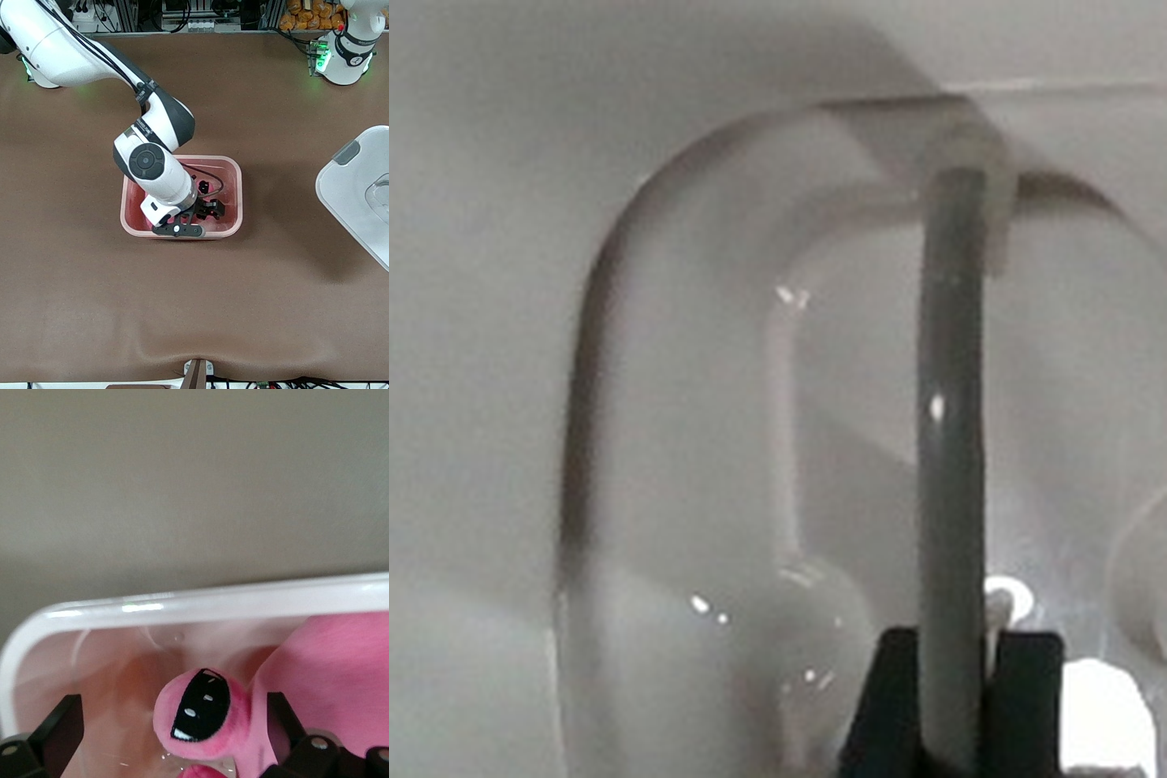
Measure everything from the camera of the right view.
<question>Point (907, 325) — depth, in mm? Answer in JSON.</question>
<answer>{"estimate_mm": 162}</answer>
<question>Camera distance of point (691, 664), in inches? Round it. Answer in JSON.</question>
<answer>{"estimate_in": 7}</answer>
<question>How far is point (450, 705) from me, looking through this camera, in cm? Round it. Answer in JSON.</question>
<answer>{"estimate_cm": 17}</answer>
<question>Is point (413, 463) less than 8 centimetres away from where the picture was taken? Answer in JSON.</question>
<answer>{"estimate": false}</answer>
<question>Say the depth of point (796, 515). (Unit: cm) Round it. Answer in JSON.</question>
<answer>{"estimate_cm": 17}</answer>
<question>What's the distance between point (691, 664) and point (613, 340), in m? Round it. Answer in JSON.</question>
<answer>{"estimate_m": 0.04}</answer>
